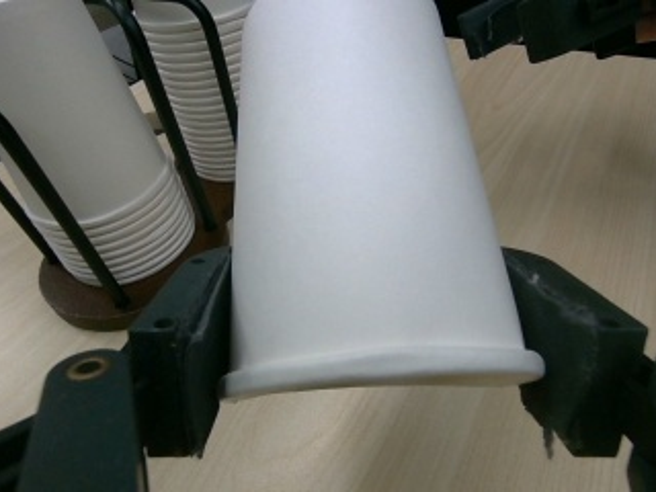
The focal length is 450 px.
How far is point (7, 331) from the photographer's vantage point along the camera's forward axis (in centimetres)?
23.5

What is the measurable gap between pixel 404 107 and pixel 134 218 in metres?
0.17

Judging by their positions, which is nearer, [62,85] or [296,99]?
[296,99]

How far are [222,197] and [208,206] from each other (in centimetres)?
3.1

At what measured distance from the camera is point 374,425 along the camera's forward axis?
0.588ft

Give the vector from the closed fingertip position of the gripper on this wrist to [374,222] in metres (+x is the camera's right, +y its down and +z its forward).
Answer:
(-0.003, -0.011, -0.047)

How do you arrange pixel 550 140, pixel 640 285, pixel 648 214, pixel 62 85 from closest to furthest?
pixel 62 85, pixel 640 285, pixel 648 214, pixel 550 140

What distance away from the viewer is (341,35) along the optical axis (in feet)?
0.25

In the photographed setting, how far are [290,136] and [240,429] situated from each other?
0.482 ft

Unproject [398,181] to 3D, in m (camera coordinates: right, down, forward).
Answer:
(0.011, -0.010, 0.068)

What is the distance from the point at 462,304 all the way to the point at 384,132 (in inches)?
1.16

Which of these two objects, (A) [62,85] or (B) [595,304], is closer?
(B) [595,304]

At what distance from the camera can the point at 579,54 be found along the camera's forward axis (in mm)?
401

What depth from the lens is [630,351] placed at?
6.1cm

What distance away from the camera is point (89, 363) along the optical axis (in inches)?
2.62

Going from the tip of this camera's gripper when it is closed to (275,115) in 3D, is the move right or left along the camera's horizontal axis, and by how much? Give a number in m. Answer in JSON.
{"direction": "left", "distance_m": 0.019}

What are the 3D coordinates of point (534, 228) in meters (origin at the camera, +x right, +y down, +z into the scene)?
(0.116, -0.010, 0.249)

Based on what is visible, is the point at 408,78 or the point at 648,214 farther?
the point at 648,214

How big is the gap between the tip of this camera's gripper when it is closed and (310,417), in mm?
97

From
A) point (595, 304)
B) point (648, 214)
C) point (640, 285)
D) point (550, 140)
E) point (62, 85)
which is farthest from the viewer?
point (550, 140)

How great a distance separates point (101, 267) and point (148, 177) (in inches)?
1.87

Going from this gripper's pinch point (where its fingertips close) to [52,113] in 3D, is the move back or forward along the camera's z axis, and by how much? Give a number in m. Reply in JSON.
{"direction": "forward", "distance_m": 0.061}

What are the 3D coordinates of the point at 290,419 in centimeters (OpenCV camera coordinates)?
(-1.6, 7.2, 18.4)

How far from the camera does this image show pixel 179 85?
0.805 ft

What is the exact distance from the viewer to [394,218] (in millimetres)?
66

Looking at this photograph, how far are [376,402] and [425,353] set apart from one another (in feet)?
0.45

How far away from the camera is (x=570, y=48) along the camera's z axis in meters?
0.17
